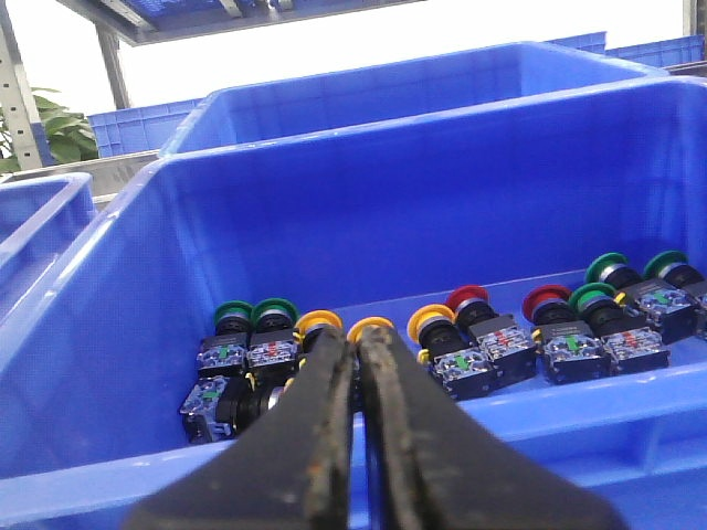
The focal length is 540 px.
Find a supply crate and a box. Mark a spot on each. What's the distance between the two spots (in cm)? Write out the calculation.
Supply crate: pixel (268, 110), depth ≈ 70.2 cm
Box: pixel (48, 210), depth ≈ 35.0 cm
Offset in the image plane ≈ 17.1 cm
Depth offset = 70.2 - 35.0 = 35.2 cm
Straight-line distance = sqrt(offset in the image plane^2 + depth offset^2) = sqrt(17.1^2 + 35.2^2) = 39.1 cm
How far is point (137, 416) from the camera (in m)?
0.289
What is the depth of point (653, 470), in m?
0.176
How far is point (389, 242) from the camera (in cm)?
45.1
